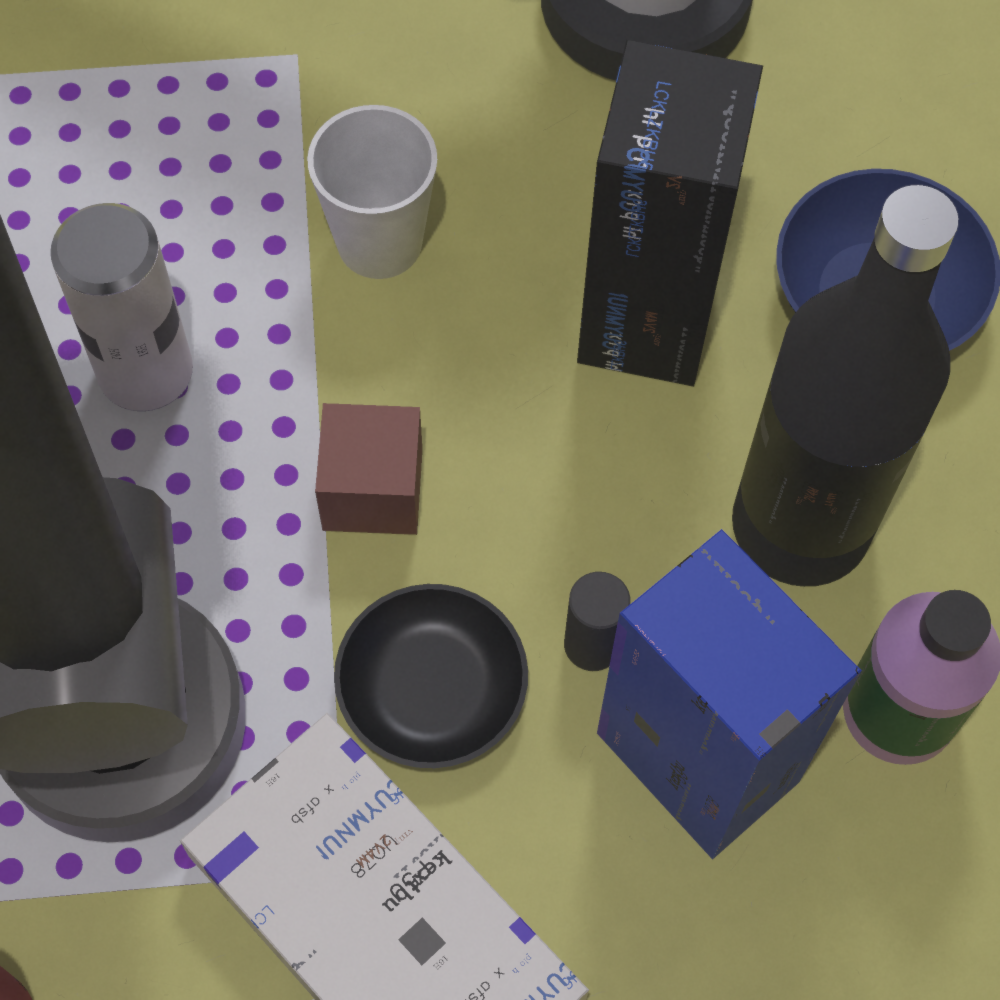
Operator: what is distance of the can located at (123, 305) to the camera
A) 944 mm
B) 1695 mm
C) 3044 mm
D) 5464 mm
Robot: A) 944 mm
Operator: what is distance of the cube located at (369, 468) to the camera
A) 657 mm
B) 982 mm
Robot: B) 982 mm
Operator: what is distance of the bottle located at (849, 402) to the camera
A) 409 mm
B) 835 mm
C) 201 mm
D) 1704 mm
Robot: B) 835 mm
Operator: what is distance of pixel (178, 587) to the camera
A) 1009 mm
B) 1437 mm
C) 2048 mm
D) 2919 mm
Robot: A) 1009 mm
